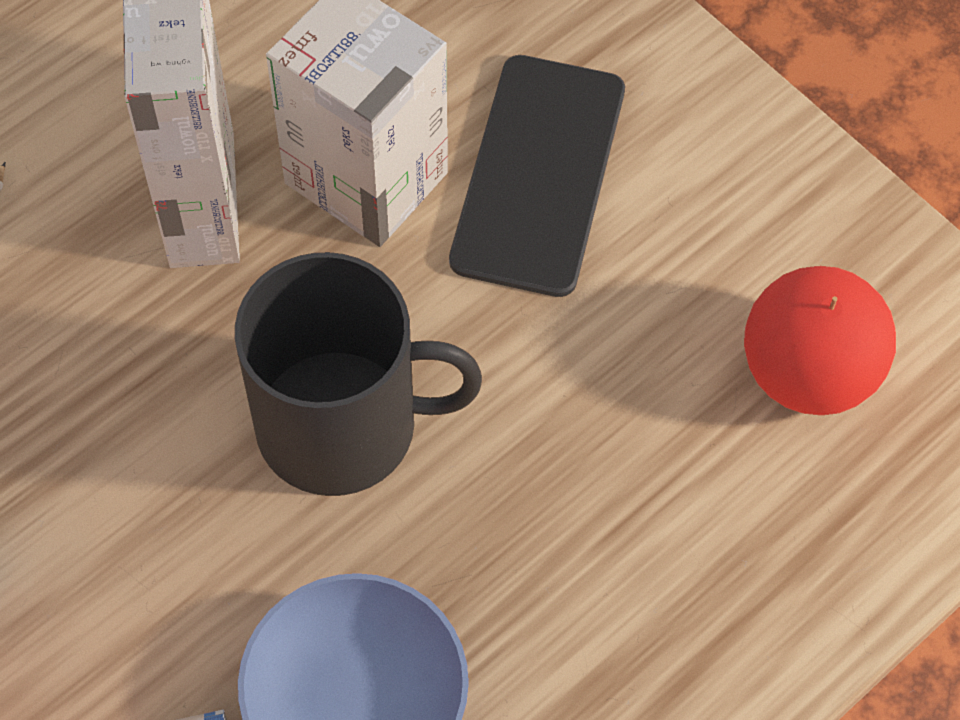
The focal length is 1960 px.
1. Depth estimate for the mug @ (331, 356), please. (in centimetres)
109.9 centimeters
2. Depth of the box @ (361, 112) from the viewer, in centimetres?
102.0 centimeters
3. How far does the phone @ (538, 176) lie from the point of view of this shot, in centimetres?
114.8 centimeters
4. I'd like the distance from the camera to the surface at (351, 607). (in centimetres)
102.4 centimeters
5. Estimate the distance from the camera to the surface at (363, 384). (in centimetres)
109.1 centimeters
